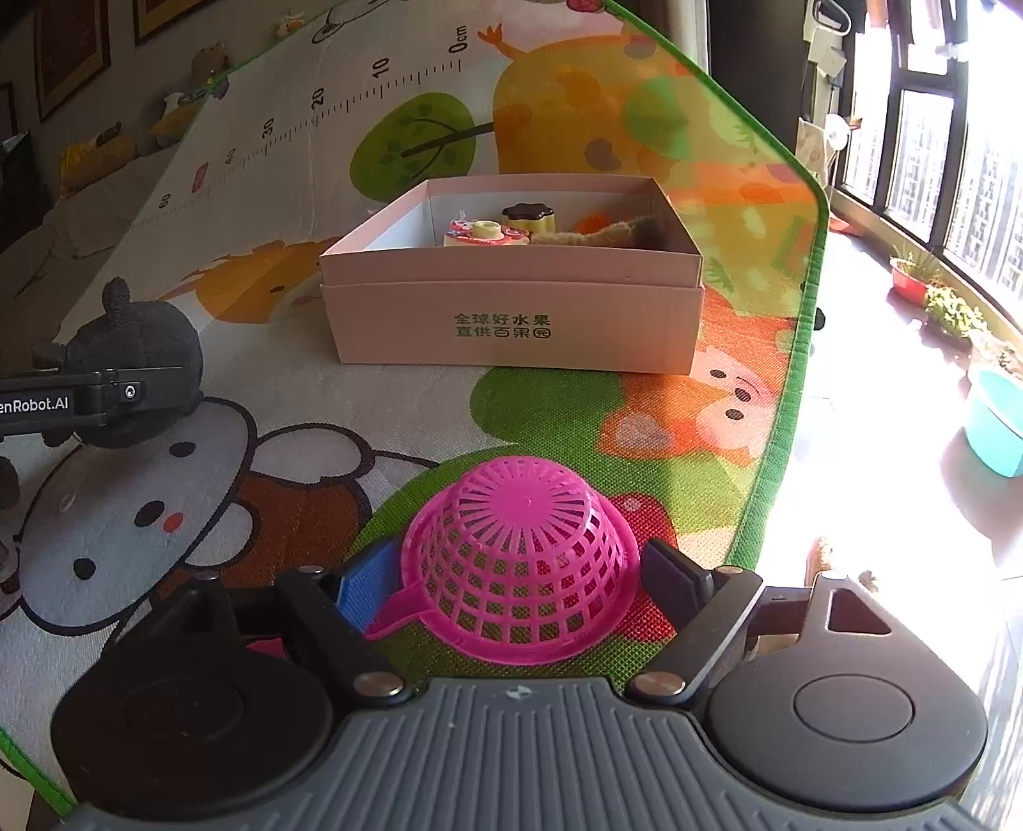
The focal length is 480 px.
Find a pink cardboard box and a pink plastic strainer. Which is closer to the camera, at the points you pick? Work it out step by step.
Pink cardboard box: pixel (403, 298), depth ≈ 23.1 cm
Pink plastic strainer: pixel (520, 566), depth ≈ 11.6 cm
Depths: 11.6 < 23.1
Closer: pink plastic strainer
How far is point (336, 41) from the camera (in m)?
0.467
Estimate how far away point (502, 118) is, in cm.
41.6
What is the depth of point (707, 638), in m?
0.065
